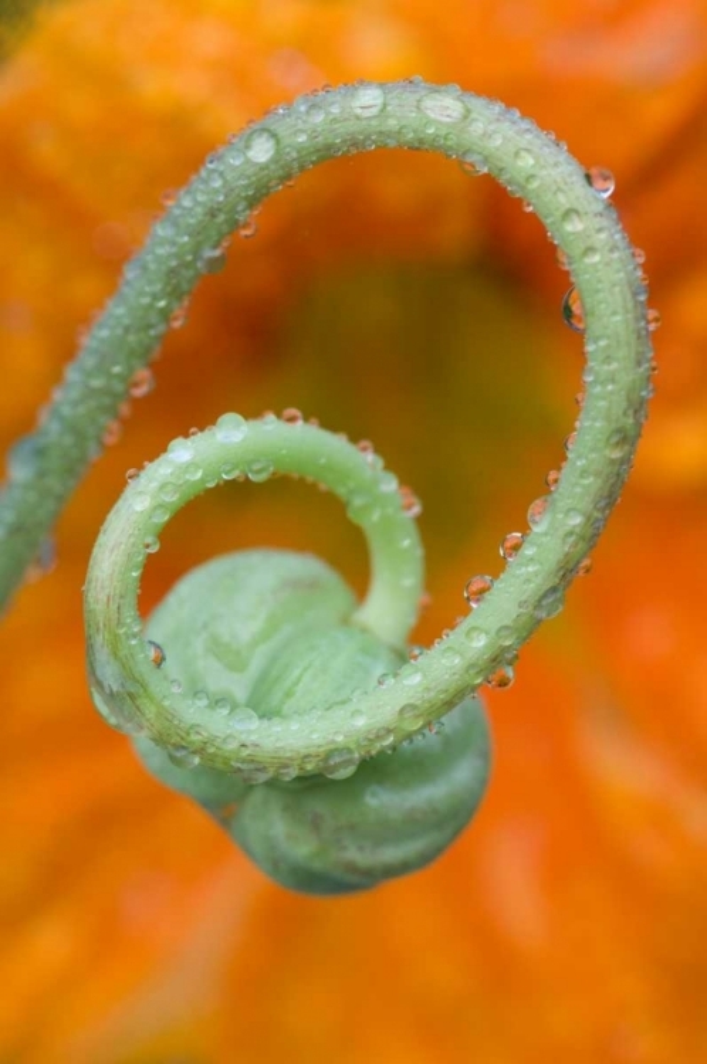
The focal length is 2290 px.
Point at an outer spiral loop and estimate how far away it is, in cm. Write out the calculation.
Location: (587, 454)
Endpoints: (320, 766), (450, 91)
Span in pixels = √((450 - 320)² + (766 - 91)²) = 687 px
True span ≈ 2.5 cm
Depth = focal length · true span / span in pixels = 2290 · 2.5 / 687 = 8.3 cm
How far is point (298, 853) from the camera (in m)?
0.092
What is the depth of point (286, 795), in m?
0.091
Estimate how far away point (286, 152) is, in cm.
8.7
